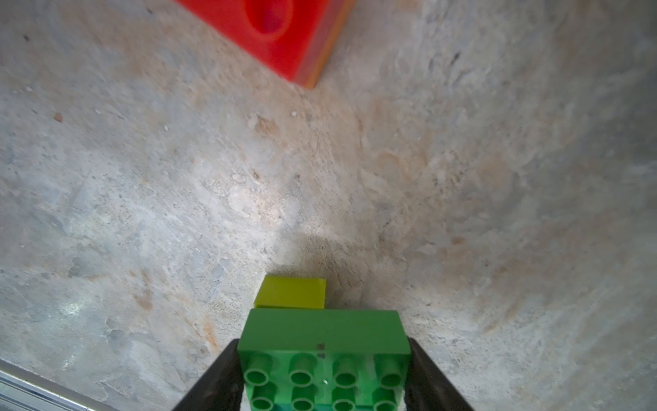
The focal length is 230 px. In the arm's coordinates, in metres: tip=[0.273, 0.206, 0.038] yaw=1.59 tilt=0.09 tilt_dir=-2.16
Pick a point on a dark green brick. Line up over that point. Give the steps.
Dark green brick: pixel (322, 331)
Where the gripper would land: (319, 349)
Gap right in the picture ≈ 0.001 m
Gap up in the picture ≈ 0.016 m
Picture right, in the arm's axes = (cos(yaw), sin(yaw)) = (cos(1.59), sin(1.59)) = (-0.019, 1.000)
Picture up, in the arm's axes = (-sin(yaw), cos(yaw)) = (-1.000, -0.019)
Move = gap right * picture right + gap up * picture up = 0.001 * (-0.019, 1.000) + 0.016 * (-1.000, -0.019) = (-0.016, 0.001) m
Target = tip + move = (0.273, 0.206) + (-0.016, 0.001) = (0.257, 0.207) m
Length of the move = sqrt((-0.016)^2 + 0.001^2) = 0.016 m
Lined up already (within 0.02 m)? 0.016 < 0.02, so yes
